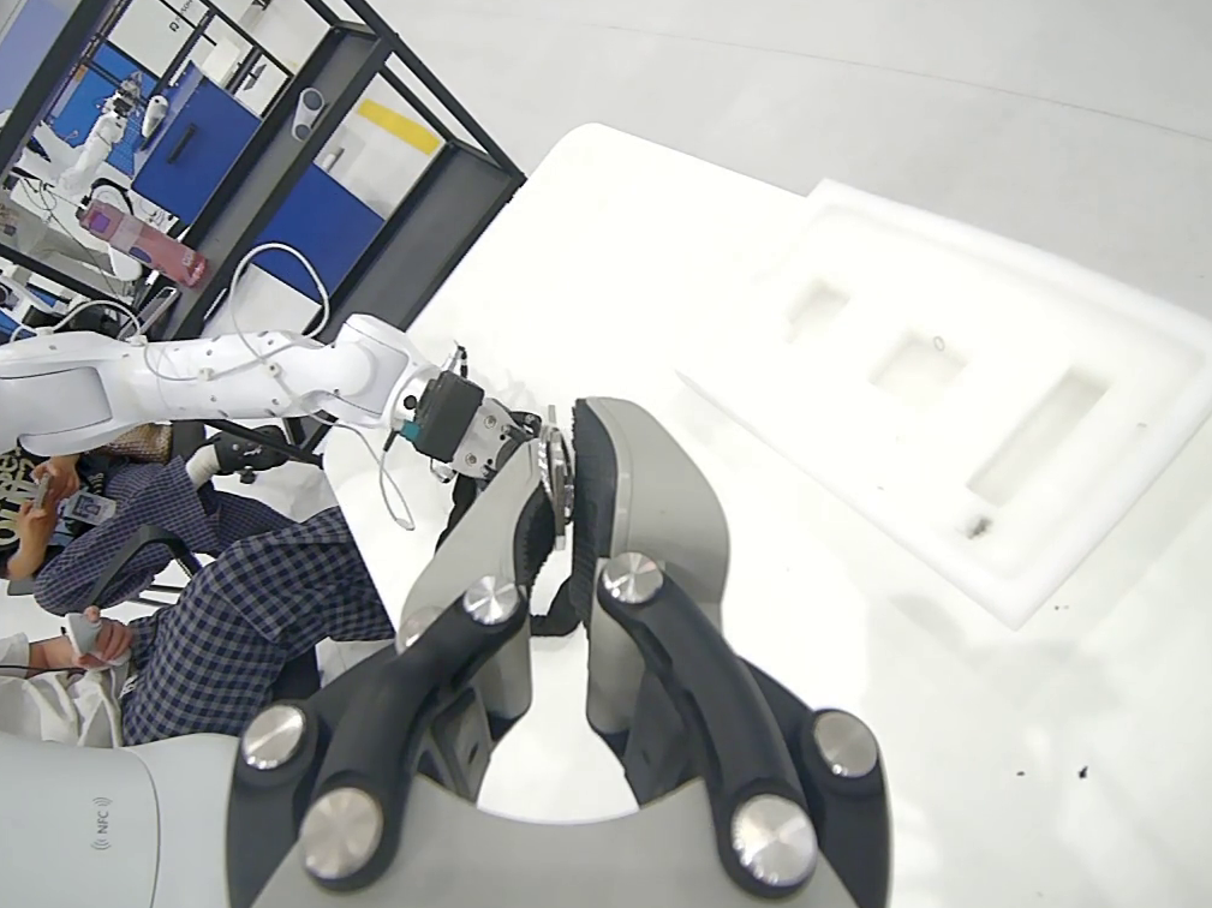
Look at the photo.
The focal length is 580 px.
The foam tray less wide than 0.26 metres?
Answer:
Yes.
how long the foam tray in real life
Give it in meters.
Answer:
0.297
Between the small metal key and the foam tray, which is further from where the shot was taken?
Answer:
foam tray
